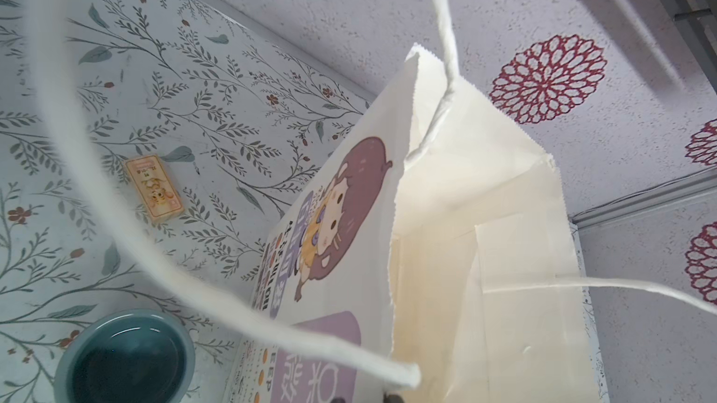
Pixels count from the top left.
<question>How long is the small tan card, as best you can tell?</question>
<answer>6.2 cm</answer>
